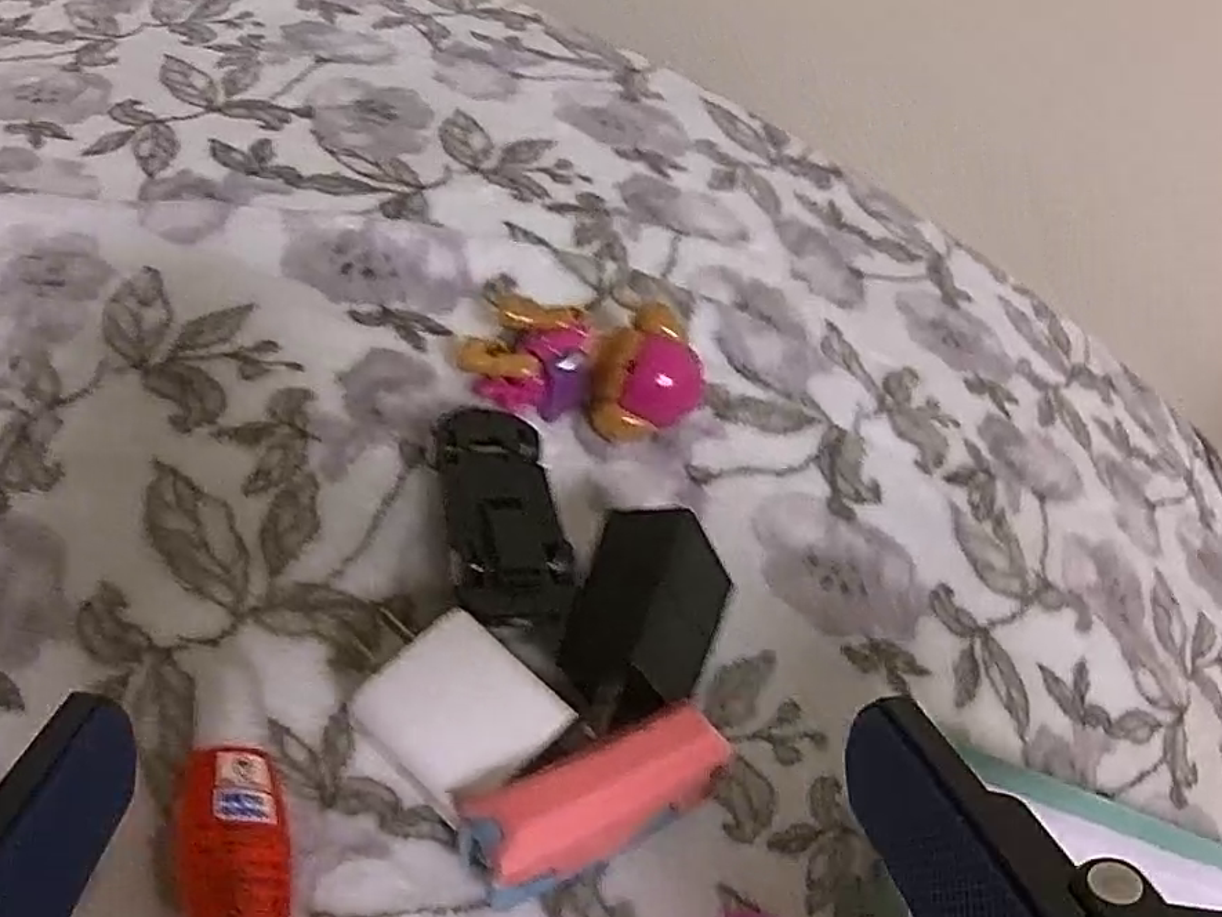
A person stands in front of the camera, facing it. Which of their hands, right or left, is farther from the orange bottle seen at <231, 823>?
Left.
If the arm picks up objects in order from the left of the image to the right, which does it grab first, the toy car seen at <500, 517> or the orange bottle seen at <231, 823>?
The orange bottle.
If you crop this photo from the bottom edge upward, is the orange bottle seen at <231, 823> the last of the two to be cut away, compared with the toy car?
No.
